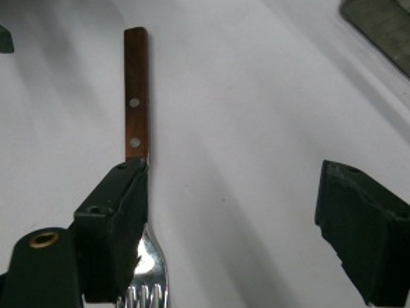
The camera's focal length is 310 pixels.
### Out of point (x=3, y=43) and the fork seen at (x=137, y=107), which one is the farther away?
The fork seen at (x=137, y=107)

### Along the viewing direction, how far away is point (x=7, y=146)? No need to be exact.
19 centimeters

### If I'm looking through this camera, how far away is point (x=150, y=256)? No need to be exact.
16 centimeters

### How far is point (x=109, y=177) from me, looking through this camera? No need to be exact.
9 centimeters

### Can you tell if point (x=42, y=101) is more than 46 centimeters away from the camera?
No

